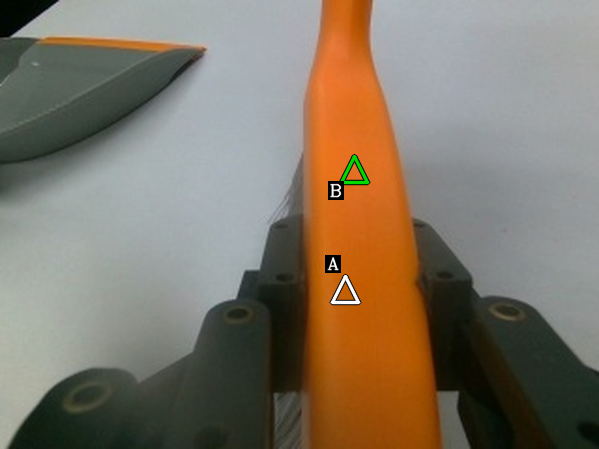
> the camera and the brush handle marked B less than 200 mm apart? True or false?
true
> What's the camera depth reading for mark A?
76 mm
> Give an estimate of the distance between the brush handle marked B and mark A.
28 mm
